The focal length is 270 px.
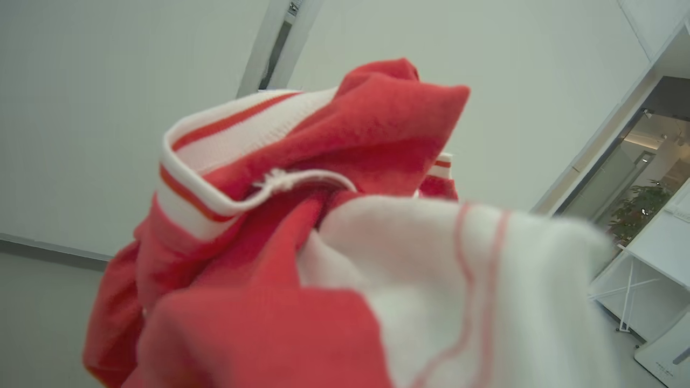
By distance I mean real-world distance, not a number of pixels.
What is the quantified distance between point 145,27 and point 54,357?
2.111 feet

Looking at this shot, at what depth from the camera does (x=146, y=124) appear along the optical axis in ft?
1.749

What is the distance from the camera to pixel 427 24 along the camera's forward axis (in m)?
0.547

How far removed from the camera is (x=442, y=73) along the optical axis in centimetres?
60.6

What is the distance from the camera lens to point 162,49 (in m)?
0.480

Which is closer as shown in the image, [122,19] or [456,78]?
[122,19]

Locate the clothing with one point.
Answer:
[458,302]

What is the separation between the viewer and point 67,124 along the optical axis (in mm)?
495

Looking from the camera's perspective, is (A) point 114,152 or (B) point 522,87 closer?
(A) point 114,152

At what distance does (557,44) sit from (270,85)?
69.3 centimetres

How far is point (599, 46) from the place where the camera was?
648mm

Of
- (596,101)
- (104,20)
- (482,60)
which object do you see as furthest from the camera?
(596,101)

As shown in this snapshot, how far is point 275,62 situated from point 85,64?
34.4 cm

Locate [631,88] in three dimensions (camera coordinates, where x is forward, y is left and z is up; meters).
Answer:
(0.734, -0.846, 0.311)

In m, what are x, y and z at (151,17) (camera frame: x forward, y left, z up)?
(0.453, 0.343, 0.314)

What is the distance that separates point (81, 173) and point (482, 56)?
0.924 metres

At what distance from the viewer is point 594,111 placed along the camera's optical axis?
2.442ft

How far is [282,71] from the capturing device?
55.2 centimetres
